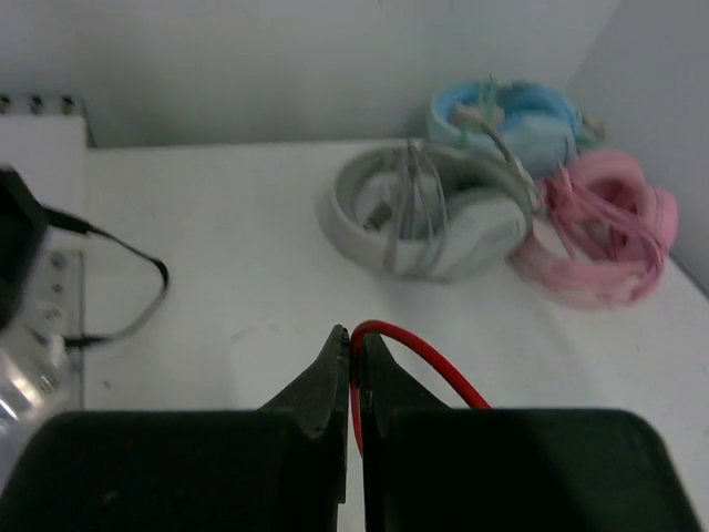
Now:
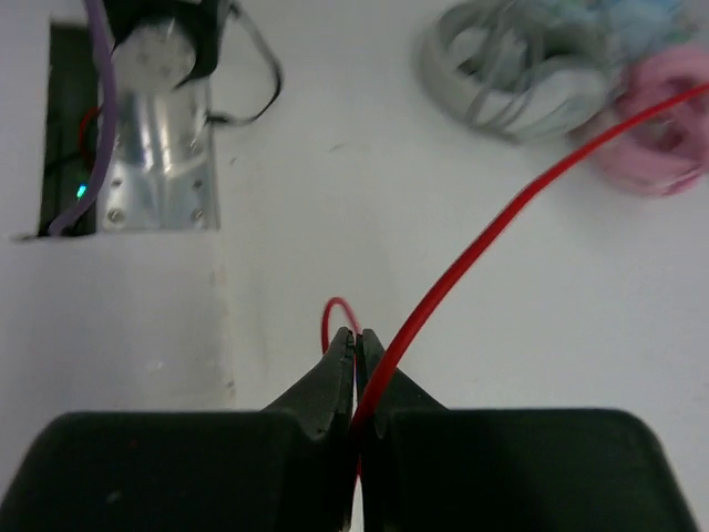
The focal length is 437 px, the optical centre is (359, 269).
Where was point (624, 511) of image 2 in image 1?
on the gripper
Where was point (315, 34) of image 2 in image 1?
[210, 218]
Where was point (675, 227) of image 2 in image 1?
[655, 333]
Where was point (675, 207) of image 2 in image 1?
[648, 309]
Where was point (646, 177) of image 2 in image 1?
[603, 288]
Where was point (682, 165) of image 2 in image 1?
[636, 268]
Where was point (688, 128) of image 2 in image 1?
[628, 228]
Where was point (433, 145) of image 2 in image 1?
[354, 308]
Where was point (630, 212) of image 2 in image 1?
[599, 328]
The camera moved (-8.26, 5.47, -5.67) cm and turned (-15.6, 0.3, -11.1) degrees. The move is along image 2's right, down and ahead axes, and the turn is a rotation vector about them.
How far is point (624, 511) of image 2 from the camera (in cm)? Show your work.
Match in image 1: it moves with the camera, so can't triangulate
Estimated depth ≈ 2.9 cm
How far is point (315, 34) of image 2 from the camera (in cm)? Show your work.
Match in image 1: (210, 218)
Lens distortion: small
Corrected for the turn = (210, 218) rotated by (15.6, -0.3, 11.1) degrees = (221, 59)
Disparity in x = 221 - 315 = -94 px
Pixels from centre = 221 - 359 = -138 px
Depth = (focal length * move right - pixels from centre * move ahead) / disparity = (437 * (-8.26) - (-138) * (-5.67)) / (-94) = (-3609.62 - 782.46) / (-94) = -4392.08 / (-94) = 46.7 cm
